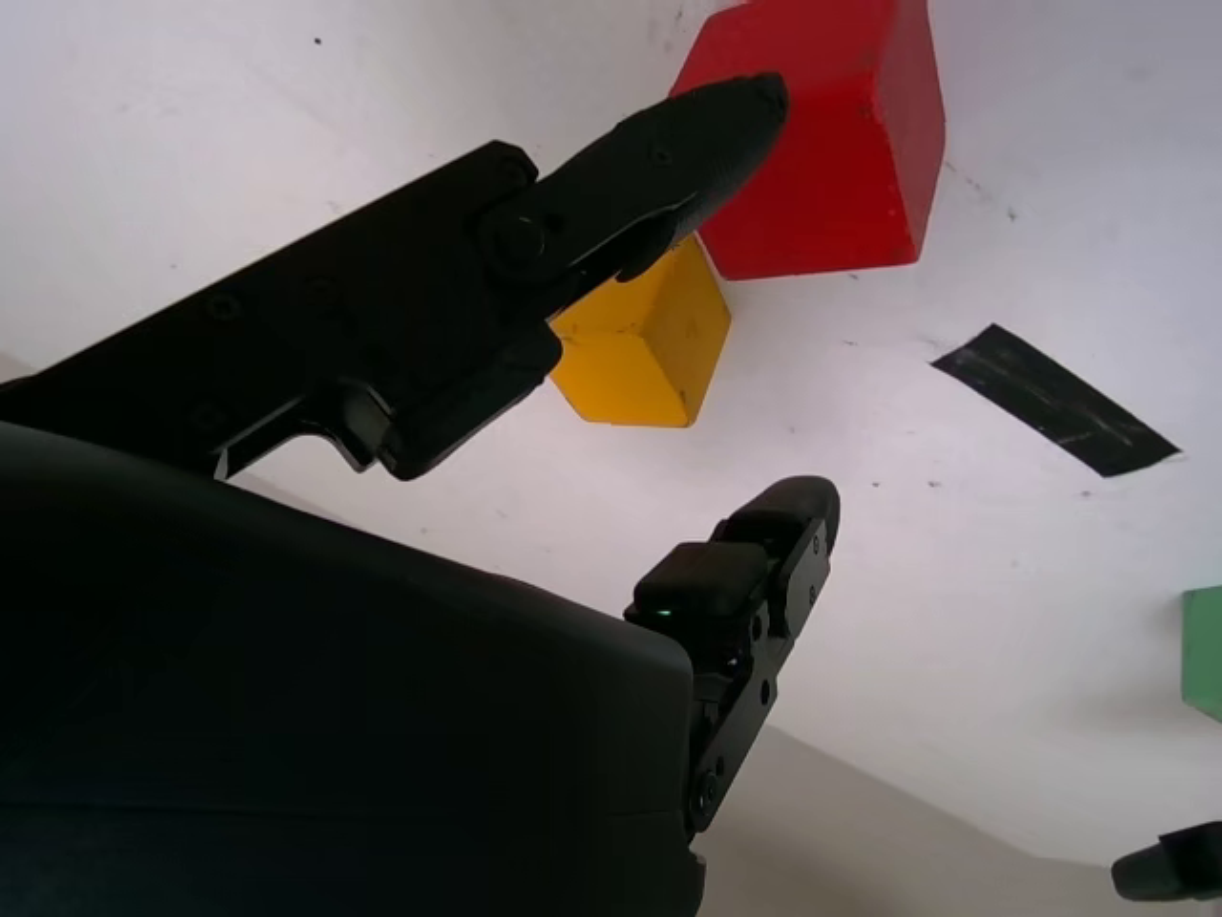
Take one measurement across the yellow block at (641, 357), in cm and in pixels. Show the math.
Physical size ≈ 6.5 cm
Opposite edges: (567, 400), (728, 309)
Size in the image = √((728 − 567)² + (400 − 309)²) = 185 px
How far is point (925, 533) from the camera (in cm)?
35.3
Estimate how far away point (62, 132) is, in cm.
32.1
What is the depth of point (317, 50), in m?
0.237
